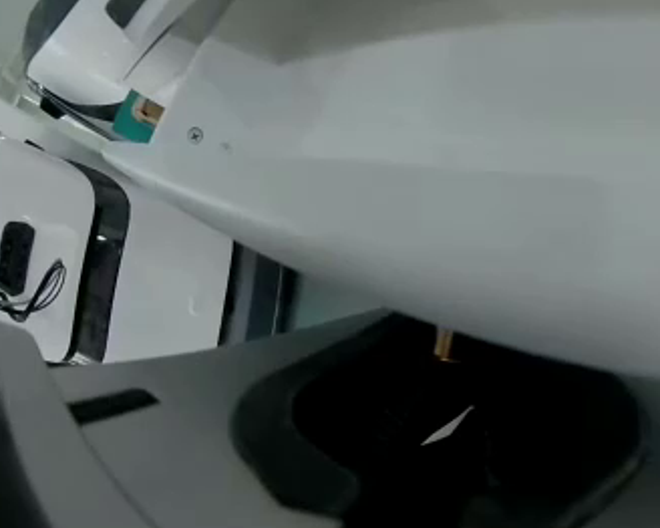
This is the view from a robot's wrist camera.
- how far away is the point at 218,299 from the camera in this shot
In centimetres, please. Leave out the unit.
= 108.3
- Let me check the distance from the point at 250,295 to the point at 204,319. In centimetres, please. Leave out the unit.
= 16.8
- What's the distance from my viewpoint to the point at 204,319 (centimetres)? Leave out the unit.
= 103.7
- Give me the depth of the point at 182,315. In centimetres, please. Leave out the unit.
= 97.5
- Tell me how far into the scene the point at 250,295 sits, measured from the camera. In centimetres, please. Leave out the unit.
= 111.8
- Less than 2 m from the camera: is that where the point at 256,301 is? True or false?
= True.
